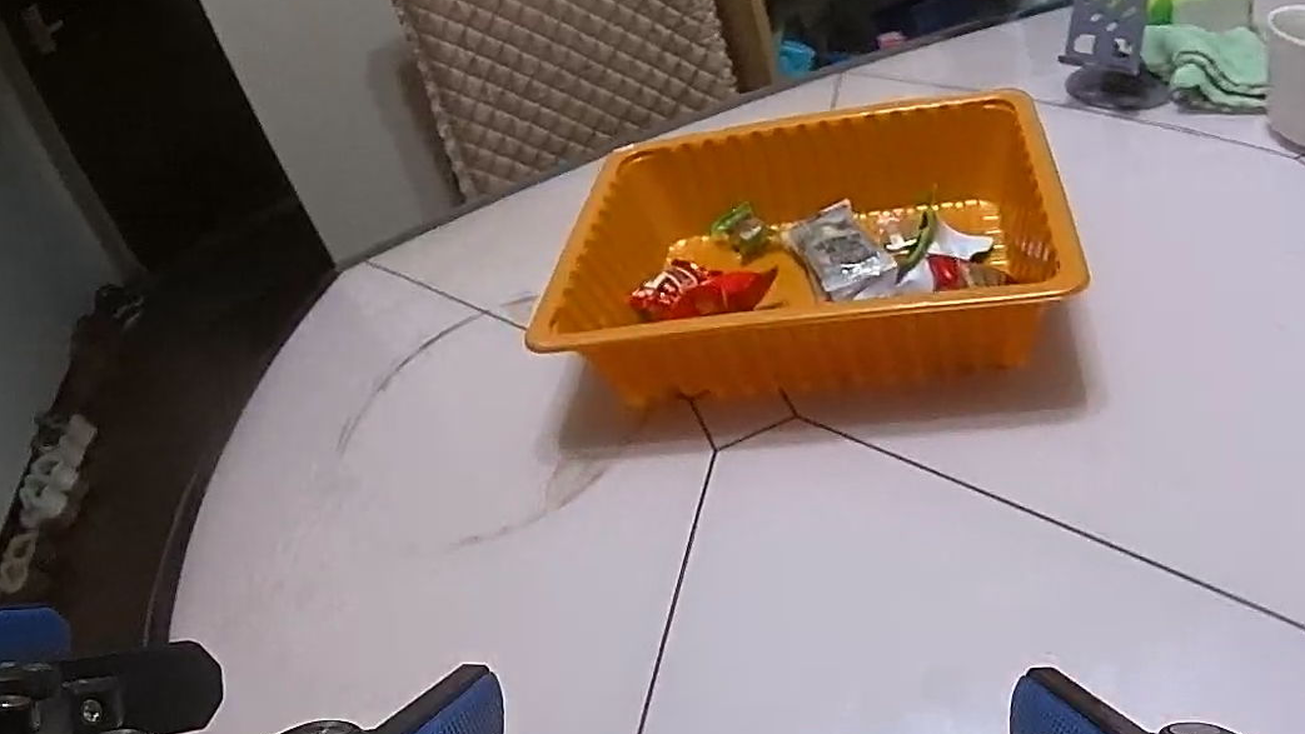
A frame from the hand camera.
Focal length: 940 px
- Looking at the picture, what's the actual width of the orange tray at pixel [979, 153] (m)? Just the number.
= 0.278
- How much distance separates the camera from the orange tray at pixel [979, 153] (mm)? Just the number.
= 559
